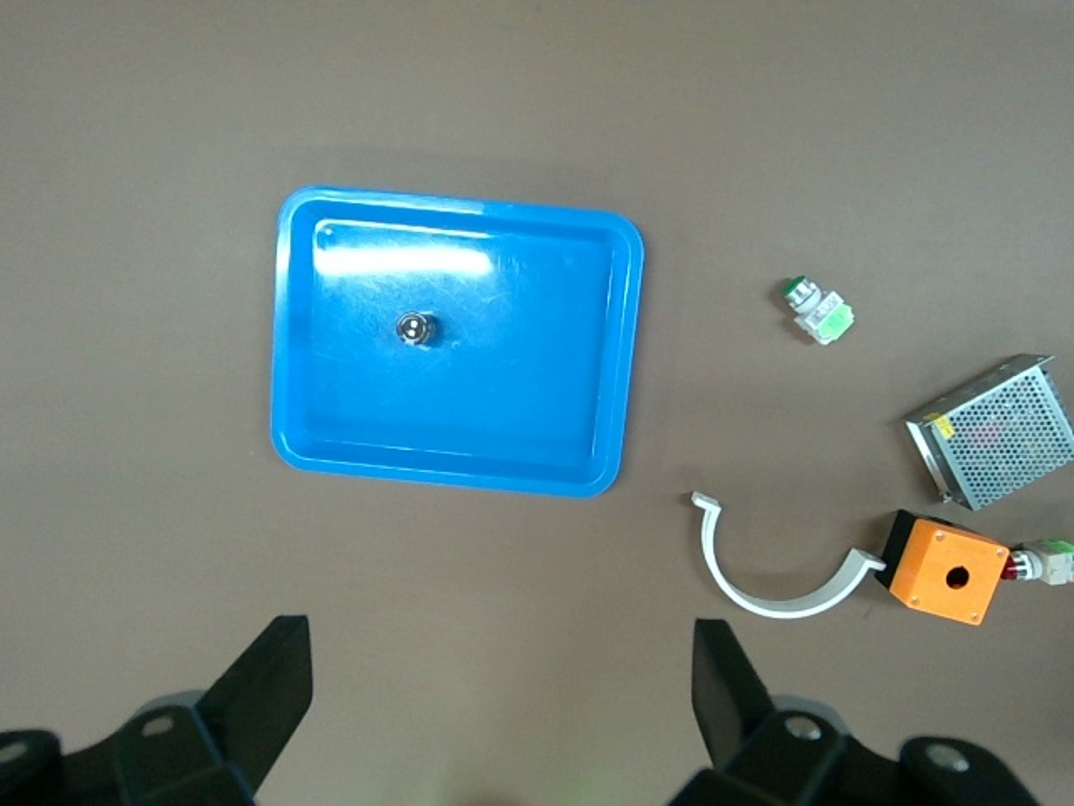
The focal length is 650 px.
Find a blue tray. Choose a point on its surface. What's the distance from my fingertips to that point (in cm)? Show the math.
Where the fingertips would meet: pixel (501, 656), depth ≈ 16.4 cm
Blue tray: pixel (453, 348), depth ≈ 62.8 cm
Ahead = object depth − fingertip depth = 62.8 − 16.4 = 46.4 cm
Right of the fingertips ≈ -7.5 cm
Down from the fingertips ≈ -12.2 cm
Straight-line distance = √(ahead² + right² + down²) = √(46.4² + (-7.5)² + (-12.2)²) = 48.6 cm
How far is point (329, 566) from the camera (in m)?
0.664
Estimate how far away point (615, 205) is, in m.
0.605
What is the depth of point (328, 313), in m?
0.624
